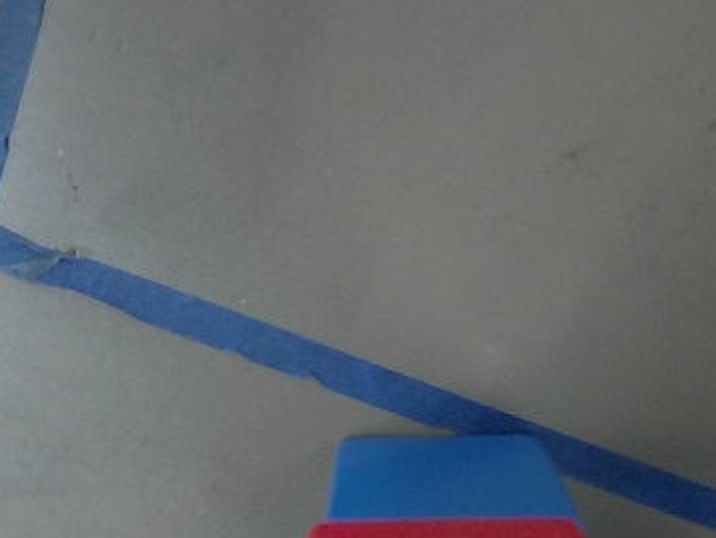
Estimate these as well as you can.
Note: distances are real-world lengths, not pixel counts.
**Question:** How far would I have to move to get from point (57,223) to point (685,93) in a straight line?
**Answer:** 14.3 cm

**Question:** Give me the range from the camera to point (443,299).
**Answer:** 21.3 cm

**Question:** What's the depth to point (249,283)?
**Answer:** 21.4 cm

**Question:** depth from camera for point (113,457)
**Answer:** 22.1 cm

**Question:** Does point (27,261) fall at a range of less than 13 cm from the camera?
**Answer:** no

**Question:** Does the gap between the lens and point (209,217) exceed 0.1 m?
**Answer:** yes

